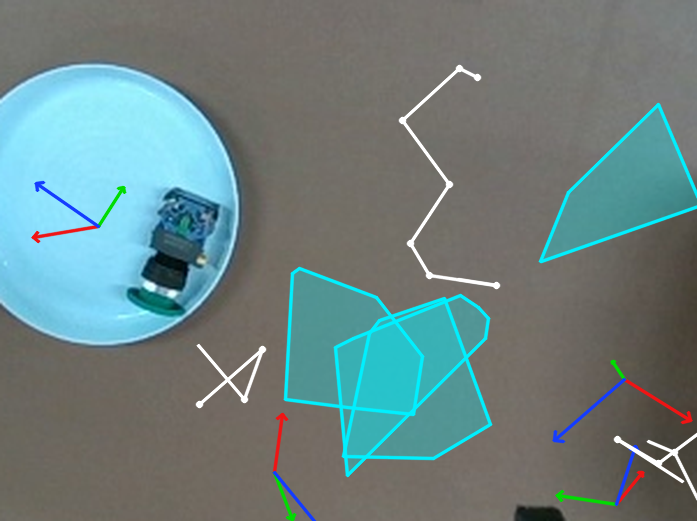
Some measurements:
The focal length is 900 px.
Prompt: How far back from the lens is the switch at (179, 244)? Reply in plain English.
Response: I'd estimate 22.5 inches.

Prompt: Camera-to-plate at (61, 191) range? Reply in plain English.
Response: Its depth is about 23.2 inches.

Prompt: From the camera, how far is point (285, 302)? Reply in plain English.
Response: Its depth is about 24.0 inches.

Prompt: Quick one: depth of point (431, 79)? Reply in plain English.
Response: Roughly 22.8 inches.

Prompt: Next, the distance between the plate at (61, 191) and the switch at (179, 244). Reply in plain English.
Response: The distance is about 3.6 inches.

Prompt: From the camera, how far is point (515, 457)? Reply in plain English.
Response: Depth: 24.9 inches.

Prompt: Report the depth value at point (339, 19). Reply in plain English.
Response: 22.5 inches from the camera.

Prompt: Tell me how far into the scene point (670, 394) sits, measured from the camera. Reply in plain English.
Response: Maybe 24.6 inches.

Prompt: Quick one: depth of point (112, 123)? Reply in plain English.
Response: It's 22.8 inches away.

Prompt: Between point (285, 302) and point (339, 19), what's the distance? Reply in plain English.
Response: They're about 7.5 inches apart.

